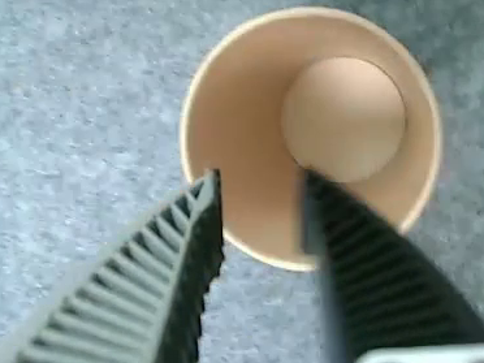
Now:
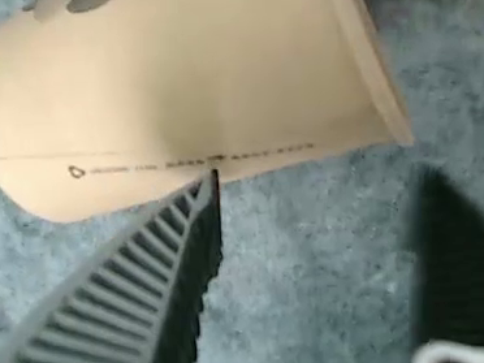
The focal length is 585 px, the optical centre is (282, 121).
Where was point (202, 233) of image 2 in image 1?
on the gripper
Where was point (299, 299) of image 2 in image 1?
out of view
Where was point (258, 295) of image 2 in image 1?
out of view
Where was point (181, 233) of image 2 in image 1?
on the gripper
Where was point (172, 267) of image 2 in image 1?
on the gripper
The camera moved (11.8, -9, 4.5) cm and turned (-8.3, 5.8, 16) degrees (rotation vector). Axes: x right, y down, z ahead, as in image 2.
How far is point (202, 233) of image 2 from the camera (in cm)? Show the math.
In image 1: it moves with the camera, so can't triangulate
Depth by eye ≈ 11.4 cm
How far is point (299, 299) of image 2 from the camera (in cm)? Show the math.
In image 1: out of view, so can't triangulate
Depth by eye ≈ 20.4 cm
